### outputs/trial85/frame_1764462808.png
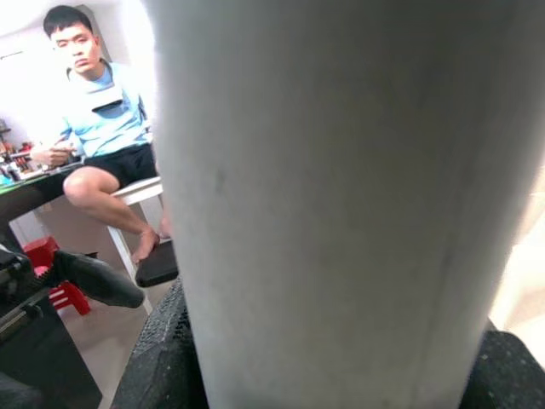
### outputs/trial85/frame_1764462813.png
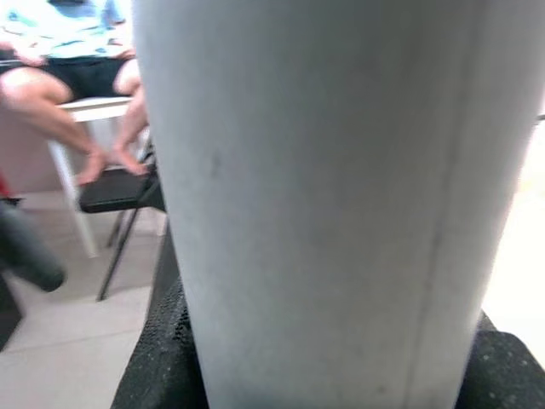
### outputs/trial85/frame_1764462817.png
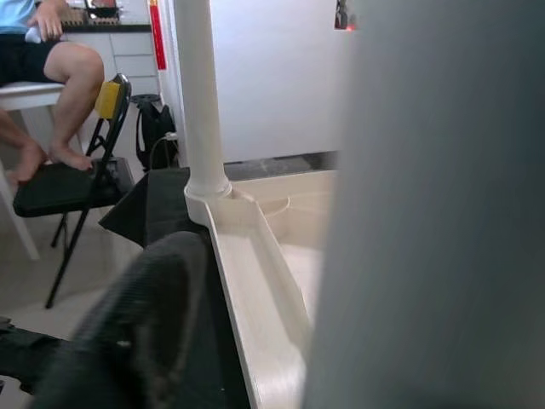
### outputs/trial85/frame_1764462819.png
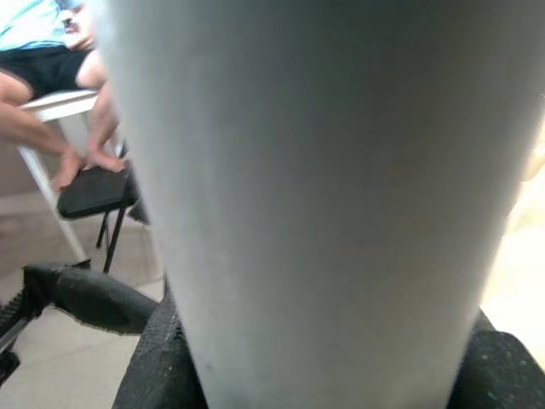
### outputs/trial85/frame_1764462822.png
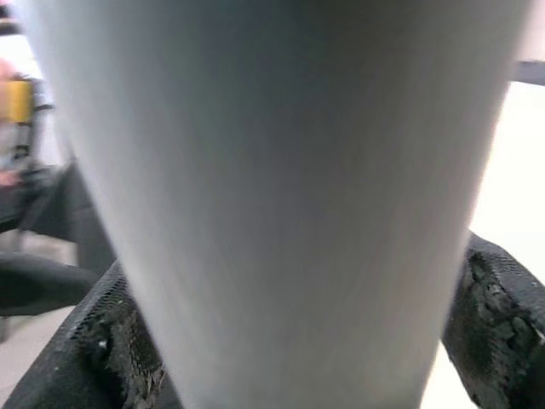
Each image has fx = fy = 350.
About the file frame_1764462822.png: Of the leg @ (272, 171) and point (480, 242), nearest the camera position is the leg @ (272, 171).
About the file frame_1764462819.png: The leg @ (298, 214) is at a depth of 5.0 centimeters.
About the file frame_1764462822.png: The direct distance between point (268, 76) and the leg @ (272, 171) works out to 1.1 centimeters.
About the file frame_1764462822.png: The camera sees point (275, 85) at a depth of 4.0 centimeters.
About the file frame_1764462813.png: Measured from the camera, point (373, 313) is 5.3 centimeters away.
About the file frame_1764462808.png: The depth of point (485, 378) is 6.2 centimeters.
